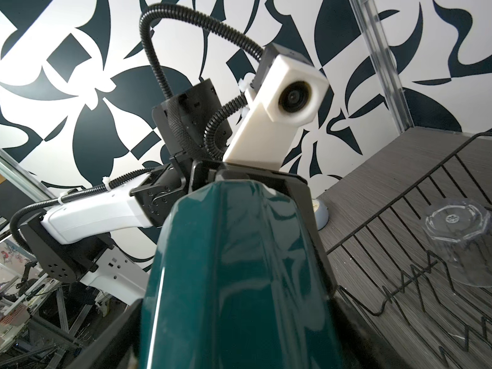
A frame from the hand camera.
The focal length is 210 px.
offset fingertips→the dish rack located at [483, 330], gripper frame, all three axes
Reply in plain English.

The fingertips need to go 31.3 cm right, 18.0 cm down and 9.6 cm forward.

